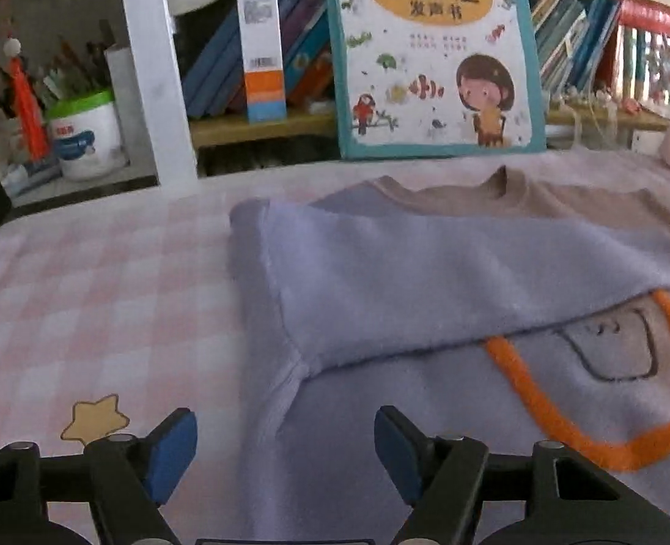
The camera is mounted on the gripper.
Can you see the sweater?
Yep
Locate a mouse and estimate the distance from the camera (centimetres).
Not in the image
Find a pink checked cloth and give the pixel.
(54,300)
